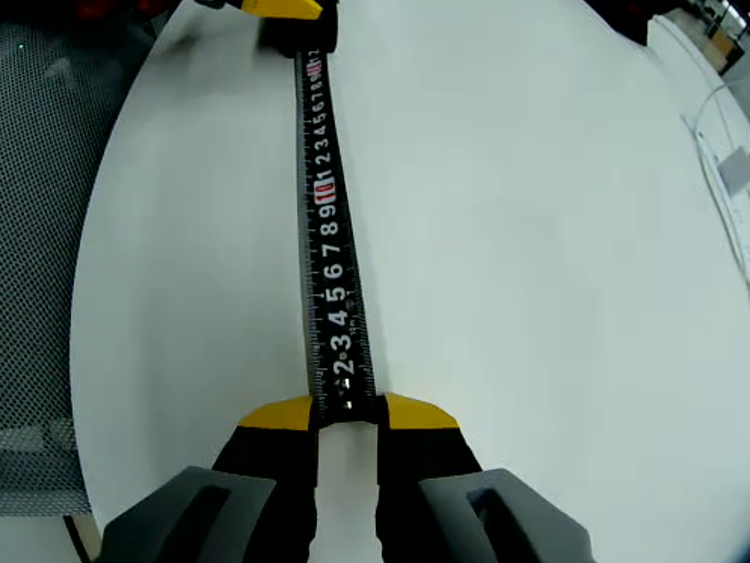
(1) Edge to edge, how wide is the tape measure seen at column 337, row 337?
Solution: ~0.022 m
